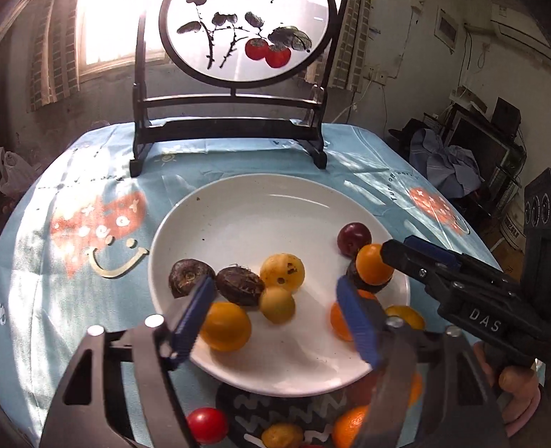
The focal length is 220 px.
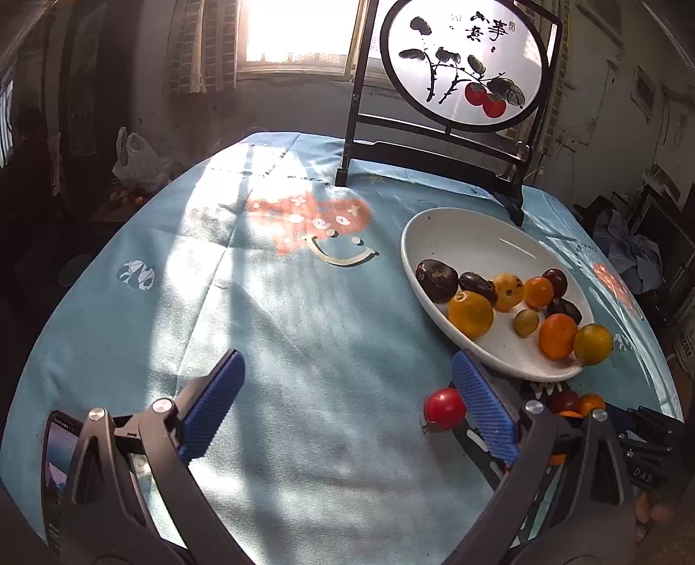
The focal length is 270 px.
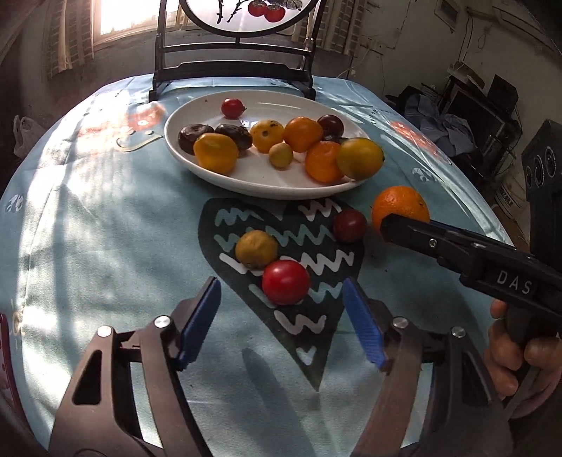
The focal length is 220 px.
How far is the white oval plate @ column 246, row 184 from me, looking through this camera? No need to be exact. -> About 6 inches
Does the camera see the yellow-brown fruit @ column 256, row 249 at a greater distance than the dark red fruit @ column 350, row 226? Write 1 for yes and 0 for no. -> 0
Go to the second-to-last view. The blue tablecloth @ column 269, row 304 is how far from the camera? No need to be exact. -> About 8 inches
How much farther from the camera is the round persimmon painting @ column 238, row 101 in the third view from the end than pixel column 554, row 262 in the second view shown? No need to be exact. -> 2 inches
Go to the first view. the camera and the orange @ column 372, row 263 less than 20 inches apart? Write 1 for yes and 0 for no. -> 1
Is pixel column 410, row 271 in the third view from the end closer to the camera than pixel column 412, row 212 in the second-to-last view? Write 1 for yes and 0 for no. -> 1
